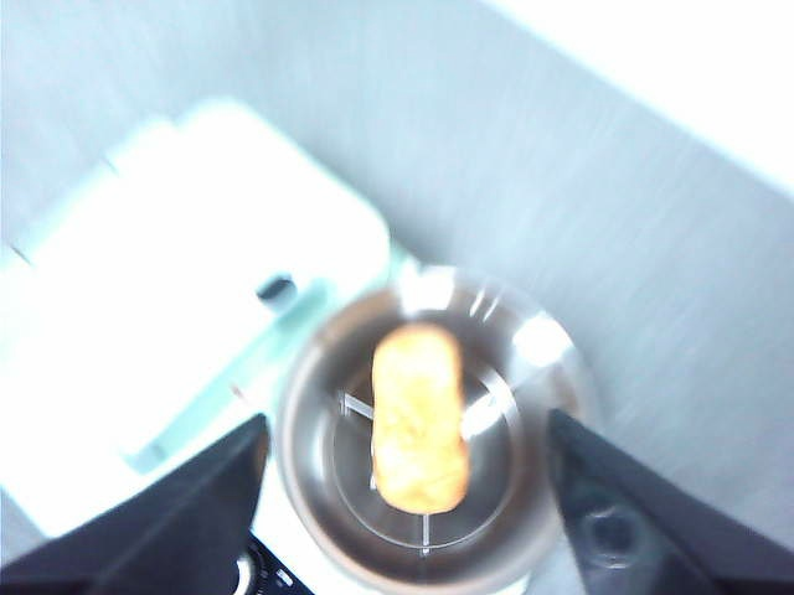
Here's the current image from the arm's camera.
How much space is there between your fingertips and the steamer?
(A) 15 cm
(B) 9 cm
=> A
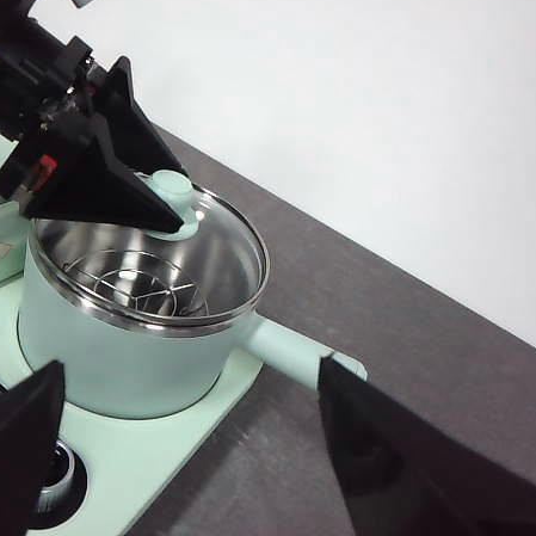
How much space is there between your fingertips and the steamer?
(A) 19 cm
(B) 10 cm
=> A
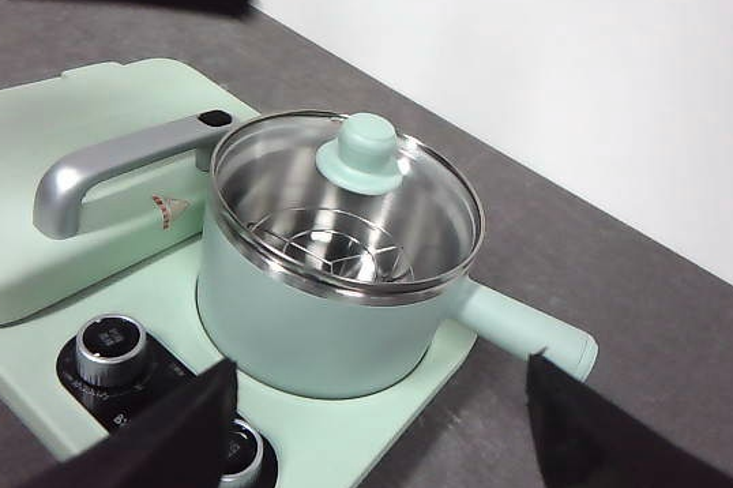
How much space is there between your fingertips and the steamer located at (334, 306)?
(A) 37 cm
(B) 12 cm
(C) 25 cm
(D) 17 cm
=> D
